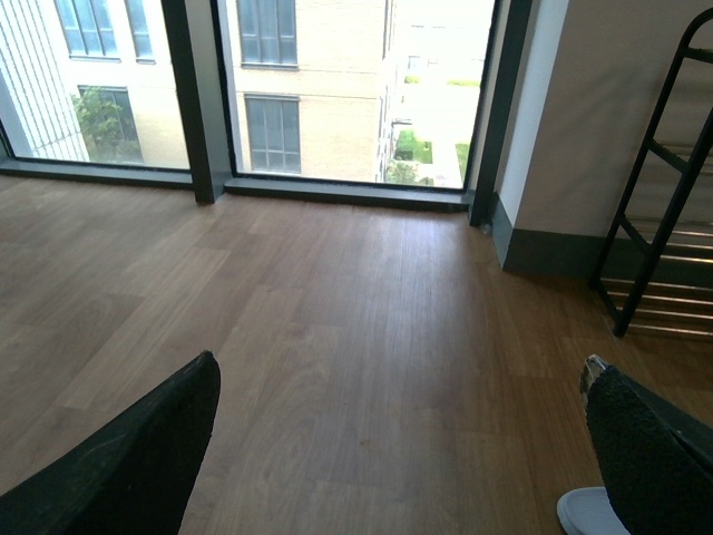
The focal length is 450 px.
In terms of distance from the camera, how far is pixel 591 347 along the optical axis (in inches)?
33.05

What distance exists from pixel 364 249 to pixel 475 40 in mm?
688

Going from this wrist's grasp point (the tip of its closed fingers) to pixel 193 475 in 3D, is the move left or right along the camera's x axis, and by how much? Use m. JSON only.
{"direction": "left", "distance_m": 0.041}

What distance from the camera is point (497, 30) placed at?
117.7cm

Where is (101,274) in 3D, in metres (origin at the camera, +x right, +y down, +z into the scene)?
(-0.597, 0.003, 1.039)

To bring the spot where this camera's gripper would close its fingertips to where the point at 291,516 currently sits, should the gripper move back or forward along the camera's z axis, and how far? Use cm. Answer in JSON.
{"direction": "forward", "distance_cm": 46.3}

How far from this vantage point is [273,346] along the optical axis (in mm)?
832

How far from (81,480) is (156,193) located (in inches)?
61.40

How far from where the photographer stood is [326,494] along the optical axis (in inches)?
23.29

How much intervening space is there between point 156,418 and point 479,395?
727mm

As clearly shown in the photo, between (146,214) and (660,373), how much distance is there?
1.338m

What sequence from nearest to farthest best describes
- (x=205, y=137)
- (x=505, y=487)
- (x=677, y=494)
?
(x=677, y=494)
(x=505, y=487)
(x=205, y=137)

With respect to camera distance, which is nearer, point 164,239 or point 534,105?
point 534,105

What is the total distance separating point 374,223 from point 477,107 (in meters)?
0.486

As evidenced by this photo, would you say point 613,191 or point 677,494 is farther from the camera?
point 613,191

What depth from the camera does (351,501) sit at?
0.585 meters

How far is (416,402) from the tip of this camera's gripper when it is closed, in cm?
65.6

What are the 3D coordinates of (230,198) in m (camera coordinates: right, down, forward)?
(-0.406, -0.240, 1.432)

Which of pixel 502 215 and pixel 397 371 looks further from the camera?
pixel 502 215

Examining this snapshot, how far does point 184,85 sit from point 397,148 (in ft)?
2.170

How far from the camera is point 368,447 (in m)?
0.653

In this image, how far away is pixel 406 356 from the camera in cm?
81.3

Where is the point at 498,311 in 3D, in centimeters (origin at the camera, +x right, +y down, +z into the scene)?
(29.8, 8.0, 93.0)

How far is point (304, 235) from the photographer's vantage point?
121.6 cm

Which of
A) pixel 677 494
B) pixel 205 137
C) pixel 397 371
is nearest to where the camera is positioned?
pixel 677 494

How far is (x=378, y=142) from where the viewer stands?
1.436 metres

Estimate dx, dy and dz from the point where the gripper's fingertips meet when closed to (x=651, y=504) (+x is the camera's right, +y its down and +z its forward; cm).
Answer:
(4.3, 1.9, -2.5)
